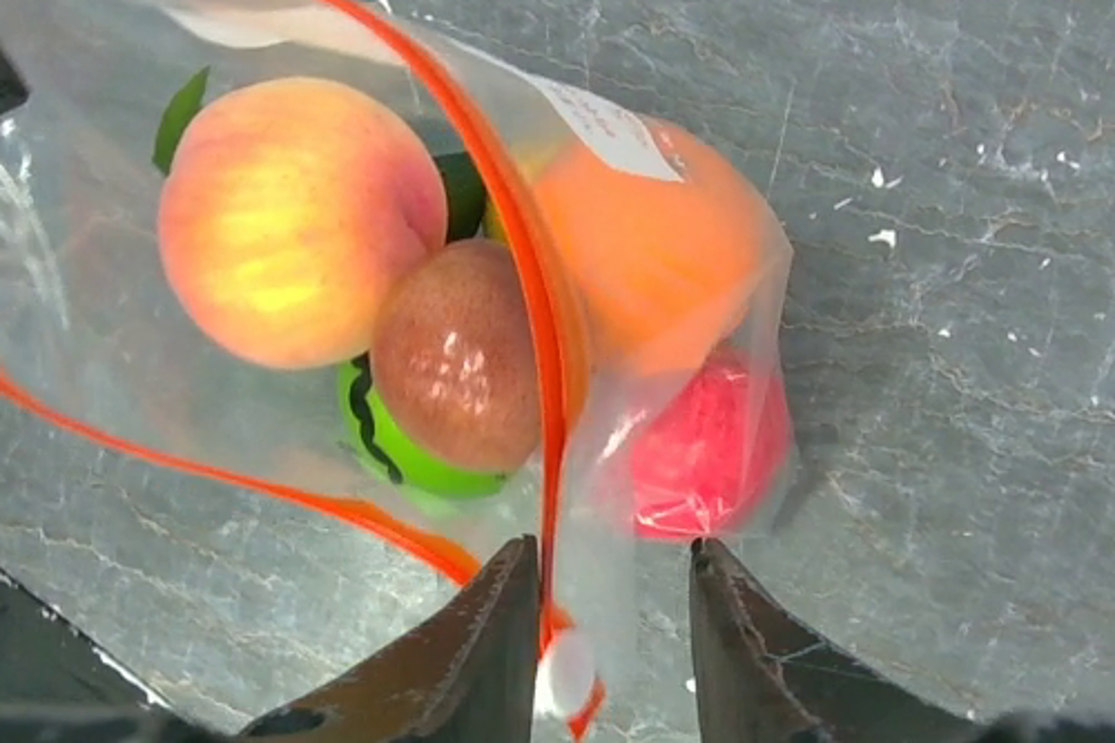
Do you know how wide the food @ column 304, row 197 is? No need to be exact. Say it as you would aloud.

Six centimetres

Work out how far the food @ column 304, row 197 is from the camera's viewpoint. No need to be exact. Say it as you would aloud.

Twenty-two centimetres

